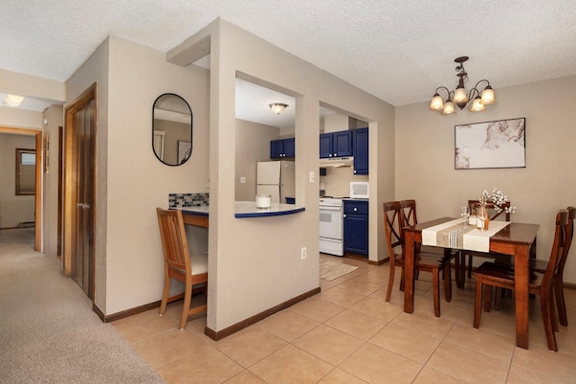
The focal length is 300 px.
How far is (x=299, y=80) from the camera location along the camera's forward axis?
3023 mm

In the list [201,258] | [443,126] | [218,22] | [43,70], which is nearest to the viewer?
[218,22]

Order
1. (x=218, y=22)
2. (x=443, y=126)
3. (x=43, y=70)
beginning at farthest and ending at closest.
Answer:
(x=443, y=126)
(x=43, y=70)
(x=218, y=22)

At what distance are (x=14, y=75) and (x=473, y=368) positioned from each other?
16.9ft

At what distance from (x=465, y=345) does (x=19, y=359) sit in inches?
122

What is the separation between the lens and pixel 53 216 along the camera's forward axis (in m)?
4.62

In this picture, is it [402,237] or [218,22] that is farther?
[402,237]

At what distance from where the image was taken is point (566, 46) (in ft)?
9.28

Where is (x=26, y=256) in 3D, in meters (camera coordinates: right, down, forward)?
(-4.12, 1.01, 4.71)

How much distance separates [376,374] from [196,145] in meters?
2.58

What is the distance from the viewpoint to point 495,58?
10.2 ft

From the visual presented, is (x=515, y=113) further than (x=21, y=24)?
Yes

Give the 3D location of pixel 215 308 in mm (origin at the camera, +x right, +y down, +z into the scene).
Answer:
(-550, 888, 2287)

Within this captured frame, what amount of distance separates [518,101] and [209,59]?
12.5 feet

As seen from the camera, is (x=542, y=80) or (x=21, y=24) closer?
(x=21, y=24)

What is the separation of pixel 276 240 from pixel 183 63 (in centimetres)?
195

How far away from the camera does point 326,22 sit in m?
2.39

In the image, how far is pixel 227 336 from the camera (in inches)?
91.0

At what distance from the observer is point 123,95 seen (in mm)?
2598

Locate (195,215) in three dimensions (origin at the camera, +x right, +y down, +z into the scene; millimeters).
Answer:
(-821, 213, 2675)

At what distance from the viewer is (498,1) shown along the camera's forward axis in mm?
2139

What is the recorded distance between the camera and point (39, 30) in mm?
2475

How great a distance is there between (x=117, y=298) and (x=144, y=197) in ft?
2.93
